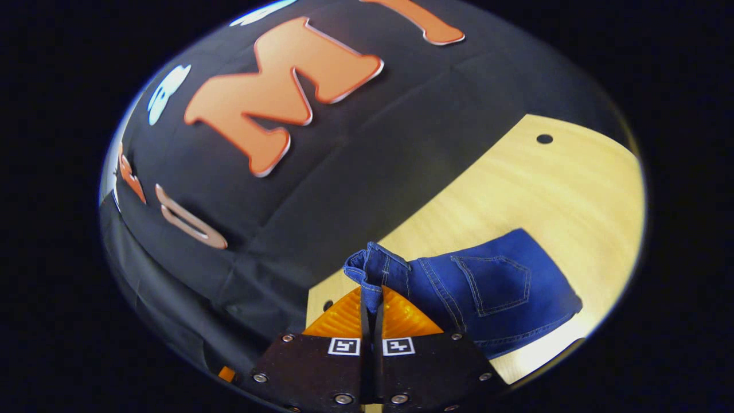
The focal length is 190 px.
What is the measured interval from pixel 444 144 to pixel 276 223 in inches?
19.29

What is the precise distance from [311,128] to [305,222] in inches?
10.42

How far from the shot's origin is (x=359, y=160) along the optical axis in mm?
389

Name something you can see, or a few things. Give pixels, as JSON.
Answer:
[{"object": "waist", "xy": [373, 269]}]

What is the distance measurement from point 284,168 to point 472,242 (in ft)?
1.424

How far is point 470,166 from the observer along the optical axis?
1.513 ft

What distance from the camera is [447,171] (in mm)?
456

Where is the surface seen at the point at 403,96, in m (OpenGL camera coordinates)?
(0.076, 0.276, -0.314)

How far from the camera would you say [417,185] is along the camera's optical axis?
46.4 centimetres

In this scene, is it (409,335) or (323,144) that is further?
(323,144)

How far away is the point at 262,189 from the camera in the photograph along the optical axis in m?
0.376

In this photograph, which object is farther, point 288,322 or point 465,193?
point 288,322

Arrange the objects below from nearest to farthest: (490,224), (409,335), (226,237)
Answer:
(409,335)
(490,224)
(226,237)

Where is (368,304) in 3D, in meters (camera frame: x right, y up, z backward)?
(0.000, -0.073, -0.111)

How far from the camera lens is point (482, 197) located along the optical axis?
14.59 inches

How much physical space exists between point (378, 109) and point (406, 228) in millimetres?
360

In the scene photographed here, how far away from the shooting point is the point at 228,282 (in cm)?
52.0

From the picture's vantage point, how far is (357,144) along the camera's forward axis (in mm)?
365
